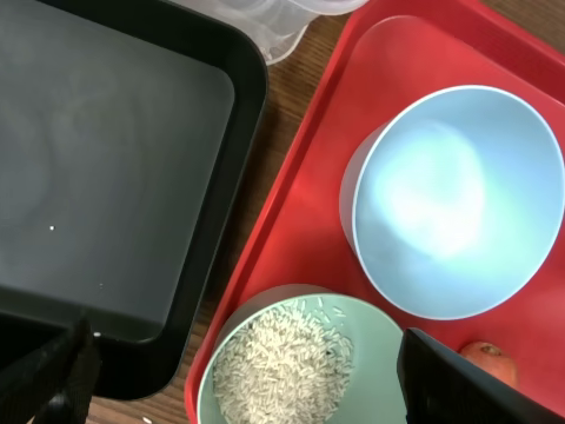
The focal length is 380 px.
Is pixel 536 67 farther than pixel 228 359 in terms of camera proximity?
Yes

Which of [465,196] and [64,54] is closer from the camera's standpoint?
[64,54]

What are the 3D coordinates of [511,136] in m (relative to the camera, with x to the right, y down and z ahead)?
(0.124, -0.041, 0.219)

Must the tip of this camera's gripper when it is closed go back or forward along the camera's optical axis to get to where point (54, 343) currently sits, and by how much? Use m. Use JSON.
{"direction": "back", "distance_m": 0.018}

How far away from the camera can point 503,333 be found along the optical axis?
0.929 ft

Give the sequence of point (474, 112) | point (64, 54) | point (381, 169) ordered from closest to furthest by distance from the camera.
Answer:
point (64, 54), point (474, 112), point (381, 169)

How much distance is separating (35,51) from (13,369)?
0.591 feet

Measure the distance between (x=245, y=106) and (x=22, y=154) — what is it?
0.121 m

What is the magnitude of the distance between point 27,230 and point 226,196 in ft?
0.372

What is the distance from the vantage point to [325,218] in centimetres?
23.6

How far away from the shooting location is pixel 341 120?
0.750ft

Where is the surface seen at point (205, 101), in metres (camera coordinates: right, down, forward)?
(-0.043, -0.061, 0.209)

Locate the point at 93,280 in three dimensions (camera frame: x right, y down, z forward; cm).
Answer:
(-10.9, 4.0, 21.0)

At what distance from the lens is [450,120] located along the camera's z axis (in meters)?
0.232

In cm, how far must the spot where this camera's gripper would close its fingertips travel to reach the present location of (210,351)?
14.0

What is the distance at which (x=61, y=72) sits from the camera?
0.619 feet

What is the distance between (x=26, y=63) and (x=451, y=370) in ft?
0.734

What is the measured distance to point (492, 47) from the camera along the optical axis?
23.9 cm

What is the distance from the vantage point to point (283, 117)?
221 mm

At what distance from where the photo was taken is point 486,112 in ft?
0.697

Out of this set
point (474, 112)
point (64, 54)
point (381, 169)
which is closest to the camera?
point (64, 54)

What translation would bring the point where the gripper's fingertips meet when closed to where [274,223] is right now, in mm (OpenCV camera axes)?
(5, -27, 135)

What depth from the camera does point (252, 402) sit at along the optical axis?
0.745ft

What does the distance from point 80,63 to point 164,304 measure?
0.141 meters

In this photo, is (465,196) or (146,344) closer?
(146,344)

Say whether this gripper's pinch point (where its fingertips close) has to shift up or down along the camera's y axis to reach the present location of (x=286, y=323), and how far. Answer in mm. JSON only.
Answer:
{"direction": "down", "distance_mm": 34}

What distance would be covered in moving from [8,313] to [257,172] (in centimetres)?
16.3
